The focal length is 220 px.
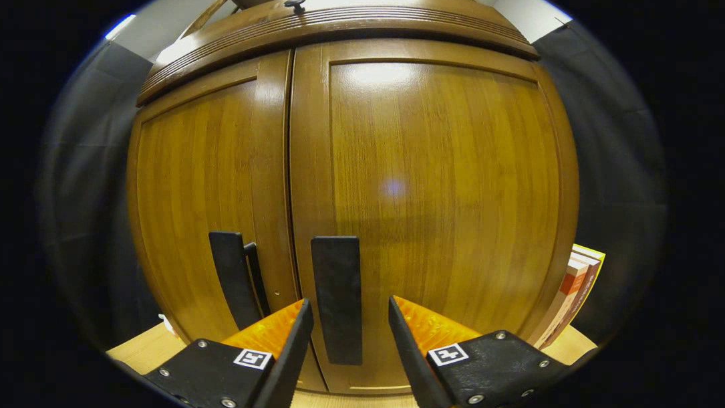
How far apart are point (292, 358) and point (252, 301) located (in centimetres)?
8.3

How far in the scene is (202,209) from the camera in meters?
0.17

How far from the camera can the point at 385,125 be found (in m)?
0.16

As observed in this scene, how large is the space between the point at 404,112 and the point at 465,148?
0.196ft

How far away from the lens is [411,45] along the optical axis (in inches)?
5.65

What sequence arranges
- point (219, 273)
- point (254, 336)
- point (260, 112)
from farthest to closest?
point (260, 112) → point (219, 273) → point (254, 336)

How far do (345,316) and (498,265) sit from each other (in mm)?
147

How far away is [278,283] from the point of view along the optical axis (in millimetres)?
175

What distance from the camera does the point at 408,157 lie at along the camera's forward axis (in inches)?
6.33

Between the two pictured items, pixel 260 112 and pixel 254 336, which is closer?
pixel 254 336

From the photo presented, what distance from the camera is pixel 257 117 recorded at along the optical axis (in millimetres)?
161

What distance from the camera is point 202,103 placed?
15.8 centimetres

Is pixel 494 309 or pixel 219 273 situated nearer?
pixel 219 273

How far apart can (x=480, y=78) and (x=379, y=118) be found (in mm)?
113

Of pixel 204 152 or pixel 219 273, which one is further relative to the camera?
pixel 204 152

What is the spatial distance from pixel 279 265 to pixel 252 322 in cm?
6.9

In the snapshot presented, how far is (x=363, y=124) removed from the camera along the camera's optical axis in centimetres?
15.9

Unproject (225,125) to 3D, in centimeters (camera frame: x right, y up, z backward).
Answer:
(-13.2, 8.7, -16.3)

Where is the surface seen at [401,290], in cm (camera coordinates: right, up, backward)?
(3.6, -8.8, -17.5)

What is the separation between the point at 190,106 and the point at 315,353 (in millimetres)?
349

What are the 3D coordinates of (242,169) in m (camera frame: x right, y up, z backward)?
(-0.107, 0.035, -0.168)

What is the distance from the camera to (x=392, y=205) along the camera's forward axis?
166mm

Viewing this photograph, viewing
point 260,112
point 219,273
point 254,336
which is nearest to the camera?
point 254,336
